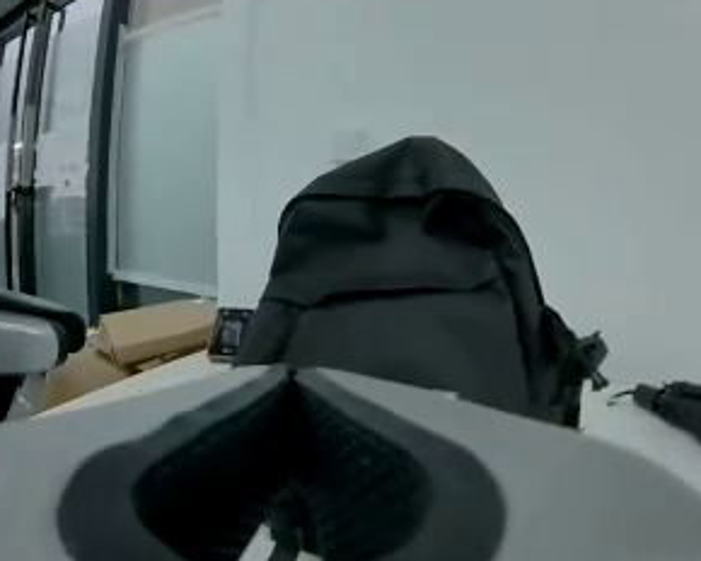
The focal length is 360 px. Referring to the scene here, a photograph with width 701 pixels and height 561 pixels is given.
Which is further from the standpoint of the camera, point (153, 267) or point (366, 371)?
point (153, 267)

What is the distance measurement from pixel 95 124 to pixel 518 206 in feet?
5.611

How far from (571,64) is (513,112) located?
17.8 centimetres

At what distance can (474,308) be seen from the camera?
0.931ft

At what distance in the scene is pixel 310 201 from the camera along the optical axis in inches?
13.64

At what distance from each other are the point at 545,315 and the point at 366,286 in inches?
5.67

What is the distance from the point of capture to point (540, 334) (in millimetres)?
268

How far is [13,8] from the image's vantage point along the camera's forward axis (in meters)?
1.354

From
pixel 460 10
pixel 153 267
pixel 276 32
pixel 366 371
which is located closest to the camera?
pixel 366 371

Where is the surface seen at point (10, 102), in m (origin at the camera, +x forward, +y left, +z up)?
(1.475, 2.095, 1.003)

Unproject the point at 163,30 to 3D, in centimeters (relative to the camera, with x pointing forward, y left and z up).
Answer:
(124.2, 82.8, 110.9)

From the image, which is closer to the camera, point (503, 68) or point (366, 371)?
point (366, 371)

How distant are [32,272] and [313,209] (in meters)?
2.251

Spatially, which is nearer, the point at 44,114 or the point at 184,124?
the point at 184,124

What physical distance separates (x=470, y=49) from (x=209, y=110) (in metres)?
1.008

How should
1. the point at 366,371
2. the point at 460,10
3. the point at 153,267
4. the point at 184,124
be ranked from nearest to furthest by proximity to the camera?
the point at 366,371
the point at 460,10
the point at 184,124
the point at 153,267

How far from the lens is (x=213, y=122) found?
125.5 centimetres

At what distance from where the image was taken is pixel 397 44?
29.71 inches

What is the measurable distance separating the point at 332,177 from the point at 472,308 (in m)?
0.185

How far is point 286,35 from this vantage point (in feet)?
2.646

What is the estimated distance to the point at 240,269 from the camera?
927mm

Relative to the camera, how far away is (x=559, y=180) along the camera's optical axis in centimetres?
73.7

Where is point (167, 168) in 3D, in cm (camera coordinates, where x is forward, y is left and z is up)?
(134.8, 76.1, 45.1)
